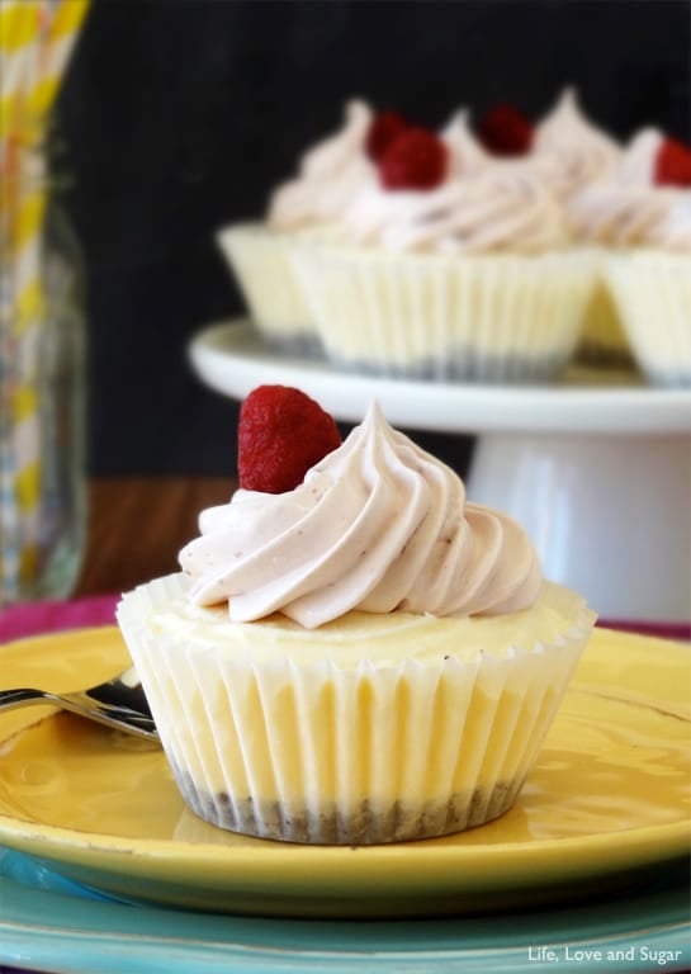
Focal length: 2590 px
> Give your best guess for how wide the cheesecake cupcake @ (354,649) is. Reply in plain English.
My estimate is 6.8 centimetres.
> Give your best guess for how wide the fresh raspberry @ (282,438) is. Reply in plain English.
My estimate is 1.7 centimetres.
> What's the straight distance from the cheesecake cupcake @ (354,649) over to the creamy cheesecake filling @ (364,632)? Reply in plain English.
They're about 0.3 centimetres apart.
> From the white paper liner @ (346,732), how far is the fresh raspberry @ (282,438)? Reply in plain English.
About 4.8 centimetres apart.
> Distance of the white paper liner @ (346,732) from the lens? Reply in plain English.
The depth is 38.4 centimetres.
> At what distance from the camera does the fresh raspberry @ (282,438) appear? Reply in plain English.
40.1 centimetres or so.
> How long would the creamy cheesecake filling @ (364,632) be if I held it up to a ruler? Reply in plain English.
About 6.1 centimetres.
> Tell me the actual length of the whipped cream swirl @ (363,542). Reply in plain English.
5.3 centimetres.
